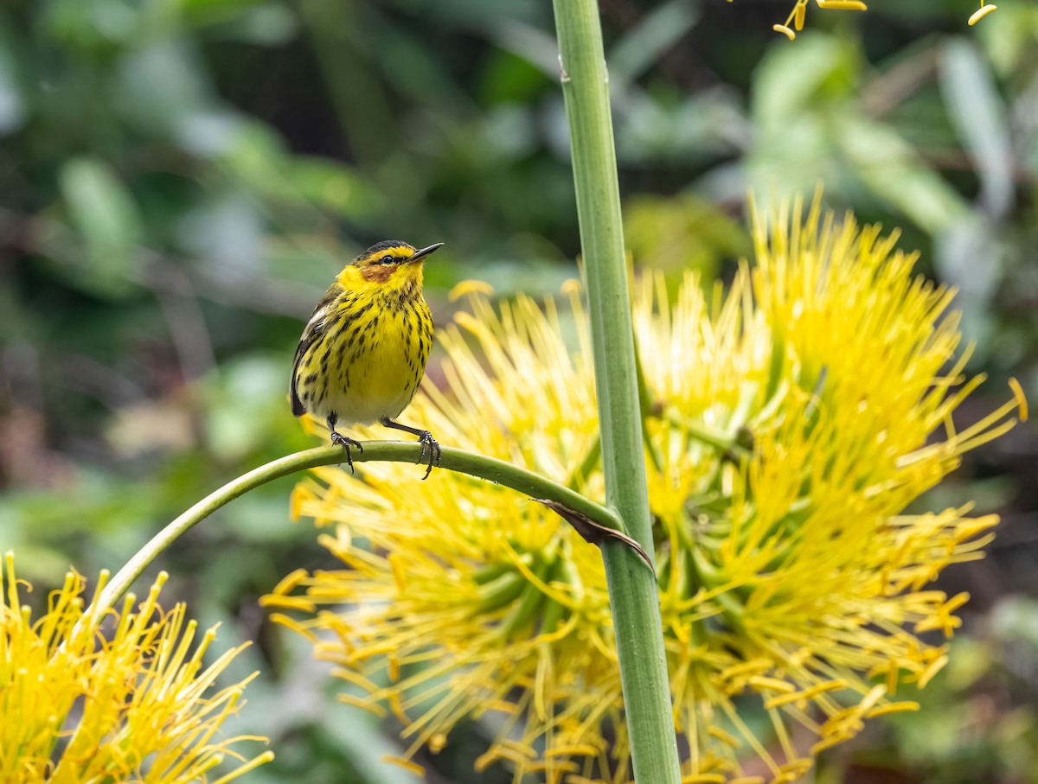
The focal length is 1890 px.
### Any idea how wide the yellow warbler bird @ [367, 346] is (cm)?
5.2 cm.

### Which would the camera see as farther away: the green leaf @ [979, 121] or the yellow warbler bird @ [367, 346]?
The green leaf.

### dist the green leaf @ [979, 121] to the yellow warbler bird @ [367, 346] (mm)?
513 mm.

